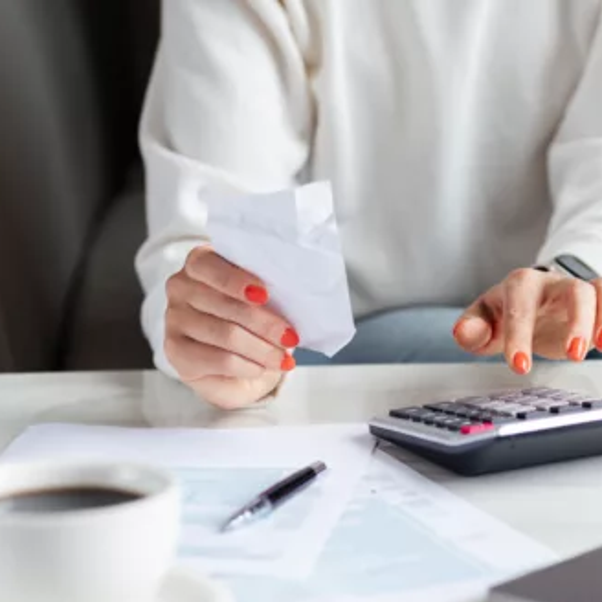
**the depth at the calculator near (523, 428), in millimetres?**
From the viewpoint of this photo, the calculator near (523, 428) is 1289 millimetres away.

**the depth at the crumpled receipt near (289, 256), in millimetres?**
From the viewpoint of this photo, the crumpled receipt near (289, 256) is 1300 millimetres away.

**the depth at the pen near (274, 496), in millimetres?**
From the viewpoint of this photo, the pen near (274, 496) is 1229 millimetres away.

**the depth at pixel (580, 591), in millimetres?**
From the viewpoint of this photo, pixel (580, 591) is 1080 millimetres away.

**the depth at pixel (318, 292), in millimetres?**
From the viewpoint of this photo, pixel (318, 292) is 1329 millimetres away.

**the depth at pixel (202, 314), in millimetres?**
From the viewpoint of this photo, pixel (202, 314) is 1450 millimetres away.

